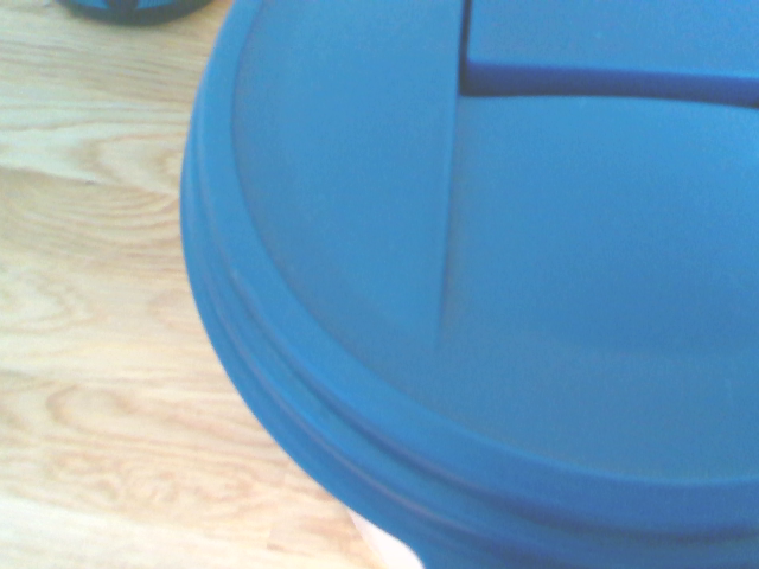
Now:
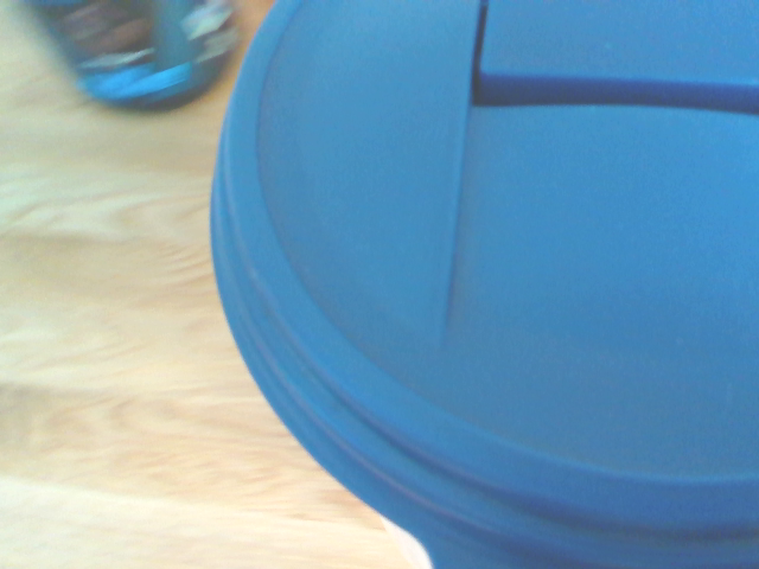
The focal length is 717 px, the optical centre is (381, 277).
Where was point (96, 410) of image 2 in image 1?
[31, 395]
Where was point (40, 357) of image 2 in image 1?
out of view
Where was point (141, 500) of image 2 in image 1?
[79, 516]
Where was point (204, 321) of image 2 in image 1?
[174, 294]
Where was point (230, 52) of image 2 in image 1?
out of view
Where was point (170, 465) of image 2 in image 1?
[118, 473]
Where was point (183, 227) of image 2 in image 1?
[156, 172]
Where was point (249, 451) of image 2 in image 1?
[220, 463]
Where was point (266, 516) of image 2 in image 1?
[235, 549]
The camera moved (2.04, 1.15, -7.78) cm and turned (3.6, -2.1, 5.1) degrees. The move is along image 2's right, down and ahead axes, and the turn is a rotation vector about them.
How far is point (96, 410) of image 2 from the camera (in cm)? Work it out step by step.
In image 1: (31, 395)
Lens distortion: small
Without the rotation = (31, 395) rotated by (-3.6, 2.1, -5.1) degrees = (72, 469)
Parallax in y = 469 - 410 = 59 px
Pixels from centre = 469 - 277 = 192 px
Depth = (focal length · move down - pixels from centre · move ahead) / parallax = (717 · 1.15 - 192 · (-7.78)) / 59 = (824.55 - (-1493.76)) / 59 = 2318.31 / 59 = 39.3 cm
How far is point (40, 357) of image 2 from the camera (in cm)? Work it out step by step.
In image 1: out of view, so can't triangulate
Estimated depth ≈ 41.3 cm
